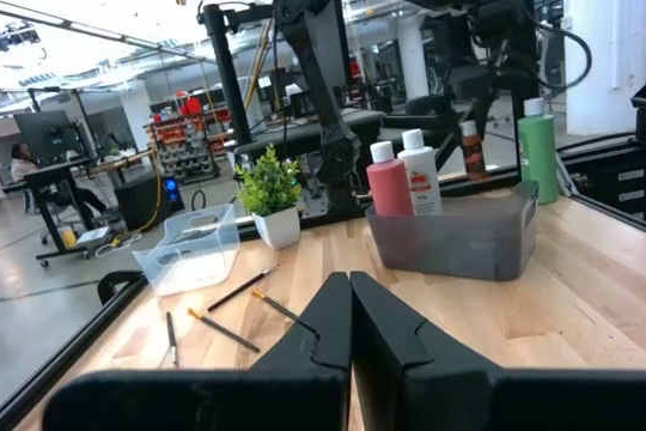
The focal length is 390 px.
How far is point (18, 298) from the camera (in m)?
3.193
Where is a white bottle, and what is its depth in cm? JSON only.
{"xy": [418, 156], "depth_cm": 52.9}
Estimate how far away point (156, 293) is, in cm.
63.4
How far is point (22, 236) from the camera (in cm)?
441.7
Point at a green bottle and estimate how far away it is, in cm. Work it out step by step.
Position in the image: (537, 125)
Endpoints: (534, 98), (541, 202)
Size in the image = sqrt((541 - 534)^2 + (202 - 98)^2) = 104 px
Physical size ≈ 16.3 cm
Distance from the camera = focal length * physical size / size in the image = 390 * 16.3 / 104 = 61.1 cm
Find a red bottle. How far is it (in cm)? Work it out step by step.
Position in the image: (388, 178)
Endpoints: (380, 143), (395, 215)
Size in the image = sqrt((395 - 380)^2 + (215 - 143)^2) = 74 px
Physical size ≈ 9.6 cm
Distance from the camera = focal length * physical size / size in the image = 390 * 9.6 / 74 = 50.6 cm
